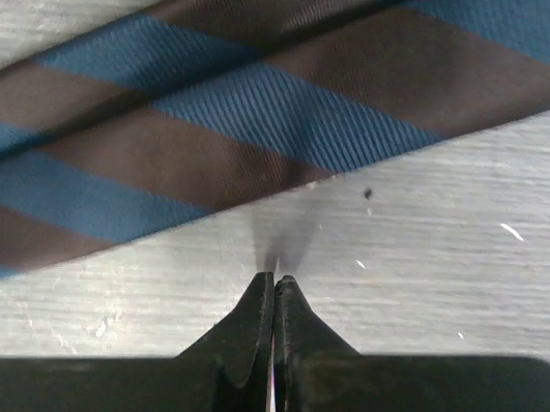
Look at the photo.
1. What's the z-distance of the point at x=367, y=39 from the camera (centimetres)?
10.3 centimetres
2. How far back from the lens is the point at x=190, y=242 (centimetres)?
14.5 centimetres
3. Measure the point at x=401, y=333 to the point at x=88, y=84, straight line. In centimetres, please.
13.7 centimetres
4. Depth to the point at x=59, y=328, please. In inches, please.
6.7 inches
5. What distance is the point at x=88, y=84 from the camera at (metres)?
0.110 metres
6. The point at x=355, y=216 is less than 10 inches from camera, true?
yes
